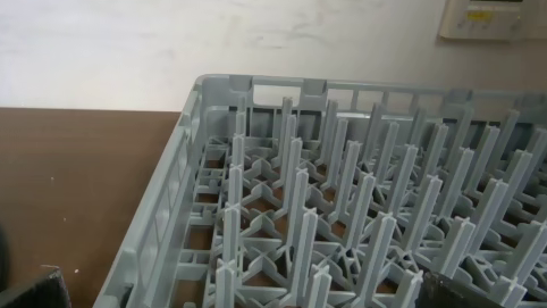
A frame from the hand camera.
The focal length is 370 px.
From the camera, how far is the point at (328, 7)?
56.0 cm
Depth estimate for the point at (19, 247), please.
32.1 cm
I'd like the distance from the camera to the point at (387, 40).
59.6 cm
depth from camera for the point at (333, 46)
59.0 cm
What's the z-distance of the point at (8, 151) from the camera?
46.2 cm
Of the point at (464, 265) and the point at (93, 34), which lies nearer to the camera?
the point at (464, 265)
Distance from the point at (387, 40) to the point at (464, 265)?
37.9 cm
